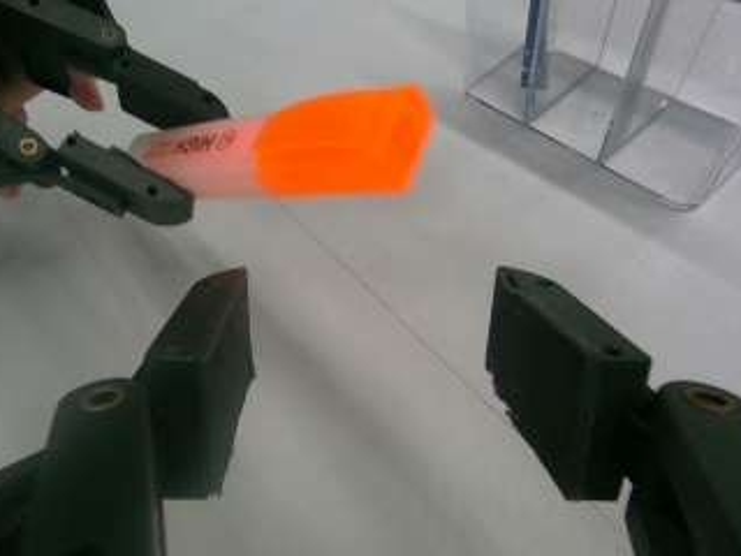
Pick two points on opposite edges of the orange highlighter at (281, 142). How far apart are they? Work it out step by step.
Actual size: about 2.1 cm
Edge pixels: (279, 110), (285, 196)
Size in the image = sqrt((285 - 279)^2 + (196 - 110)^2) = 86 px
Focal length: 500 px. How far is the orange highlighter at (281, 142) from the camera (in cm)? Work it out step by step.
Distance from the camera = focal length * actual size / size in the image = 500 * 2.1 / 86 = 12.2 cm
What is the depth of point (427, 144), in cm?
25.6
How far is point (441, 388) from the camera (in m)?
0.190
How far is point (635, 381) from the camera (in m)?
0.071
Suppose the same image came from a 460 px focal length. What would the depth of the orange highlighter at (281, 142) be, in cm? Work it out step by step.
Distance from the camera = focal length * actual size / size in the image = 460 * 2.1 / 86 = 11.2 cm
